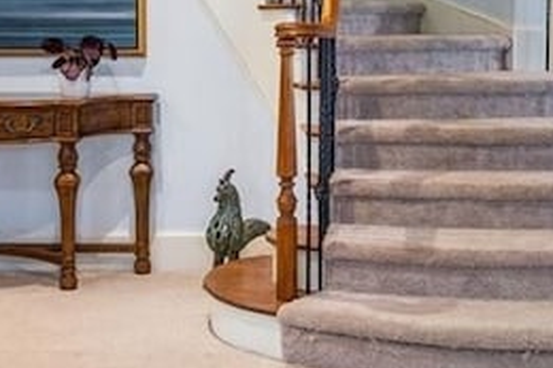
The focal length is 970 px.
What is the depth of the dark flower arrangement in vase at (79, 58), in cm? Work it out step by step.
Edge pixels: (44, 52), (117, 49)
True span ≈ 33.3 cm
Apparent span = √((117 − 44)² + (52 − 49)²) = 73 px
Depth = focal length × true span ÷ apparent span = 970 × 33.3 ÷ 73 = 442.5 cm
